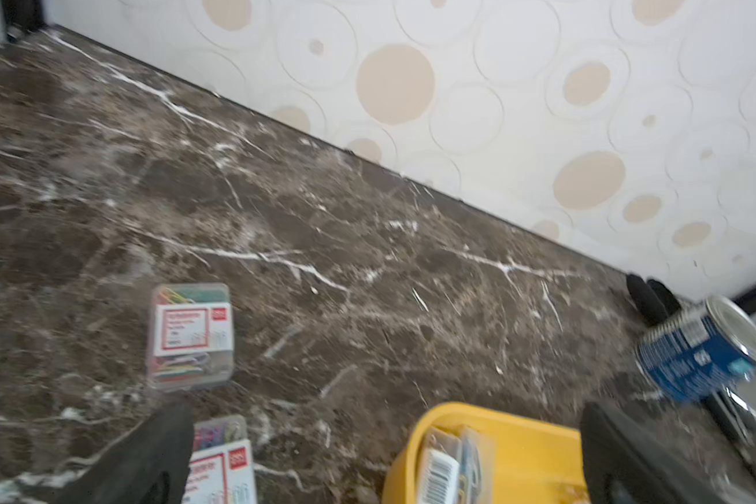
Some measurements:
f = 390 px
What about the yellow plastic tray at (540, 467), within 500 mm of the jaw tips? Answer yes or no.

Yes

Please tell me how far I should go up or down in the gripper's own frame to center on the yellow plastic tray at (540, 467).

Down: 247 mm

